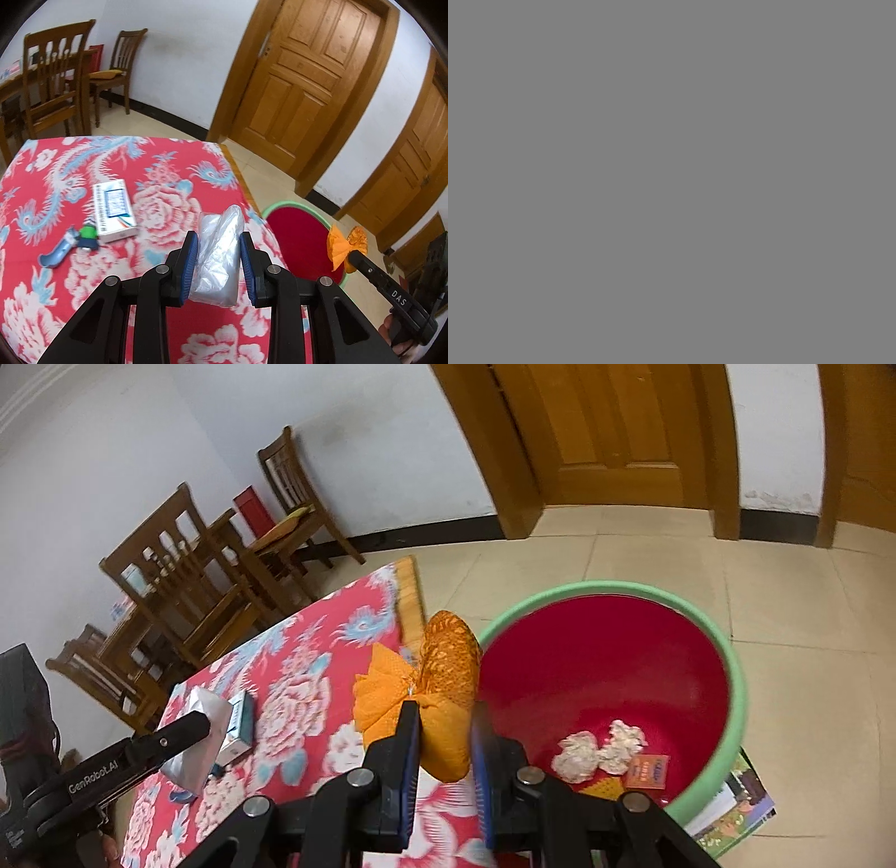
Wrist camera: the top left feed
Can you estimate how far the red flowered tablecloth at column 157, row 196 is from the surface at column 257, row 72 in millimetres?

1426

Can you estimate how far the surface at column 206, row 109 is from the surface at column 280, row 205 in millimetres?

1196

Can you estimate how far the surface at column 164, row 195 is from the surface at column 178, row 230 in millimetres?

67

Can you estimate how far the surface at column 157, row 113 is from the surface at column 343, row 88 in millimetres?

1678

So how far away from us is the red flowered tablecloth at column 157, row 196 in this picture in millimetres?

259

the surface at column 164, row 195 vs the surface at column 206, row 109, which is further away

surface at column 206, row 109

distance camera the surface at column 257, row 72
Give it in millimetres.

1180

